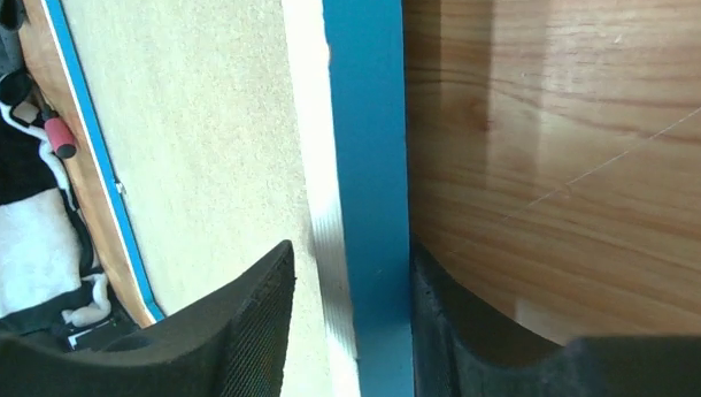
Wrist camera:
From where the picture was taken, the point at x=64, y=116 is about 54.6 centimetres away.
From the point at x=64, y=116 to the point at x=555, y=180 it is 57.3 centimetres.
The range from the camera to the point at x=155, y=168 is 31.4 centimetres.
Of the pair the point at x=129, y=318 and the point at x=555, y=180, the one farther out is the point at x=129, y=318.
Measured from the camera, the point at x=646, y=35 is 8.1 centimetres away.
